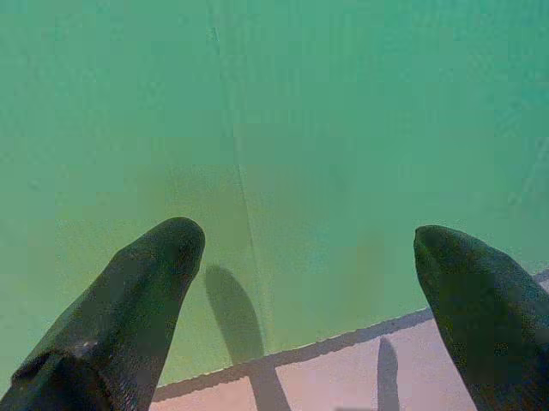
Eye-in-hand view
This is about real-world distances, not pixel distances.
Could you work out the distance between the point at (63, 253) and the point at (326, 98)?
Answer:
Roughly 11 cm
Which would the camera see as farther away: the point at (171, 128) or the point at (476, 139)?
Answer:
The point at (476, 139)
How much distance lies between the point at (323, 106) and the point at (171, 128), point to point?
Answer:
Roughly 5 cm
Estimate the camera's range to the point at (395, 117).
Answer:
Roughly 13 cm
